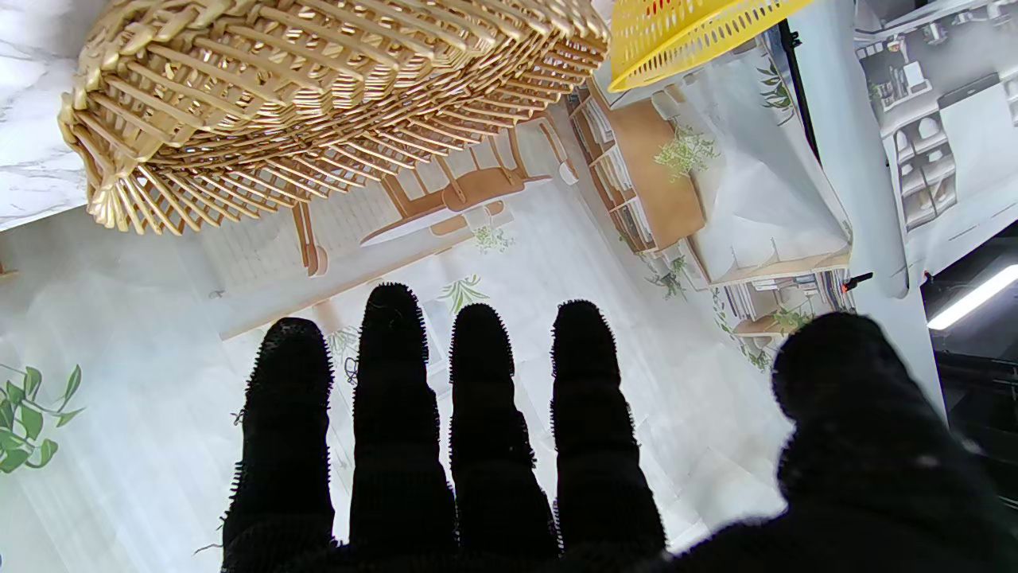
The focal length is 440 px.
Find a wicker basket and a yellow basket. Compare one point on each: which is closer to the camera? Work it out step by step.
Wicker basket: at (252, 104), depth ≈ 16.3 cm
Yellow basket: at (673, 34), depth ≈ 31.6 cm
Comparison: 16.3 < 31.6
Answer: wicker basket
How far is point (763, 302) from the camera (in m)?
1.155
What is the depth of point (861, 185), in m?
1.705
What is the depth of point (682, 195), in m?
1.083
